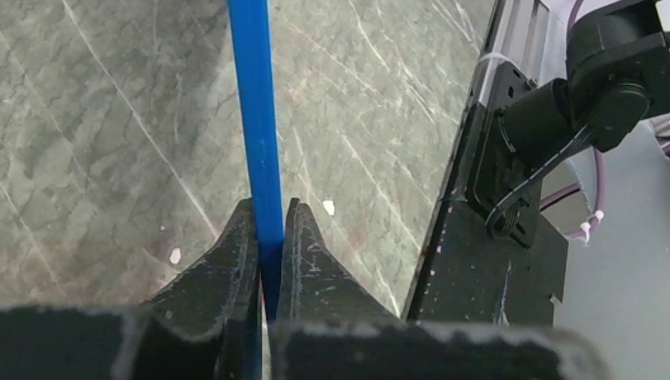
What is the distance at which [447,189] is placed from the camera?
16.60 inches

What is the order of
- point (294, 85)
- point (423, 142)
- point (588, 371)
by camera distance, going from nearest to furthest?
1. point (588, 371)
2. point (294, 85)
3. point (423, 142)

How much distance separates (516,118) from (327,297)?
1.351 ft

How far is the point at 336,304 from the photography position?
8.1 cm

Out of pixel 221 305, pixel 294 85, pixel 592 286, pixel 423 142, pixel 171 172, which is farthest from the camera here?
pixel 592 286

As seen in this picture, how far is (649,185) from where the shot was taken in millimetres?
644

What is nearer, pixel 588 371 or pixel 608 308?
pixel 588 371

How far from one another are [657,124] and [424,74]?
430 millimetres

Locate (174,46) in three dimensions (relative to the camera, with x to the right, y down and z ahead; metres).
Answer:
(-0.097, -0.086, 0.317)

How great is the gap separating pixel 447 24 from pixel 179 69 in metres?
0.307

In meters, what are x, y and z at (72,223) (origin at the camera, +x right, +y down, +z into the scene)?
(-0.120, 0.015, 0.244)

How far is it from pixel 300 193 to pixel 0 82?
17.0cm

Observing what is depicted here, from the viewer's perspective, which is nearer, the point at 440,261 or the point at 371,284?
the point at 371,284

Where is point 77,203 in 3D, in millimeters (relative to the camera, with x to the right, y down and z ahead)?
(-120, 6, 249)

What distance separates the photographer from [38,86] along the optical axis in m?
0.258

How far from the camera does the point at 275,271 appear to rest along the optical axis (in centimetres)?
9.5

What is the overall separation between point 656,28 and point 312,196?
0.263 meters

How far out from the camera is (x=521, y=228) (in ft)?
1.446

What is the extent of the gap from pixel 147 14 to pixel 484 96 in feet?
1.018

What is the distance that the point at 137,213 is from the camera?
264mm

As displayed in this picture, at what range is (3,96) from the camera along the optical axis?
0.246 metres

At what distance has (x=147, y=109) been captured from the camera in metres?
0.290

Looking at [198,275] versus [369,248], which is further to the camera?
[369,248]
